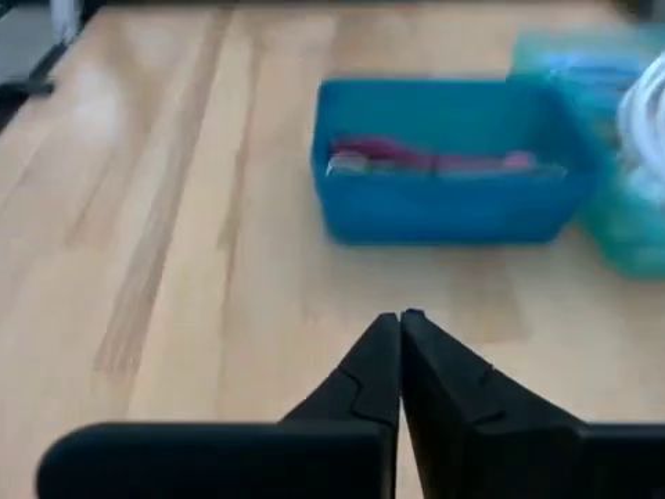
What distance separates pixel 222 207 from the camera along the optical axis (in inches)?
13.87

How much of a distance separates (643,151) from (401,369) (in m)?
0.284

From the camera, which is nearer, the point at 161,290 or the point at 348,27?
the point at 161,290

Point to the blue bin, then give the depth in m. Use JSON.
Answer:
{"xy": [441, 173], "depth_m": 0.277}

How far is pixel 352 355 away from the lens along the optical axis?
79mm

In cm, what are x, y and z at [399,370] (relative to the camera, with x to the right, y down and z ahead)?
(1.1, 2.1, 7.5)

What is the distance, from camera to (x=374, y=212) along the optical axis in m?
0.301

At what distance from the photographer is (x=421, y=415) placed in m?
0.081

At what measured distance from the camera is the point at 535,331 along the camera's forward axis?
26.9 centimetres

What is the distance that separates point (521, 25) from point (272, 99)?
36.6 centimetres

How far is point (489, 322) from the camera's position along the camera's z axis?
27.5 cm

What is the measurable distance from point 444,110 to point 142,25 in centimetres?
44.5

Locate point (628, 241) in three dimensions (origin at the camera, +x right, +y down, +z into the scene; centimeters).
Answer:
(19.5, -0.5, 28.6)

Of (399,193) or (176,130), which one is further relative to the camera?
(176,130)

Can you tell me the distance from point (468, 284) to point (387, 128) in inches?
6.41

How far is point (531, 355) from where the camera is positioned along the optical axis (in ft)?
0.848

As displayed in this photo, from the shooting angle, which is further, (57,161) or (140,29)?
(140,29)

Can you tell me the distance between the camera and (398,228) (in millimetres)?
311
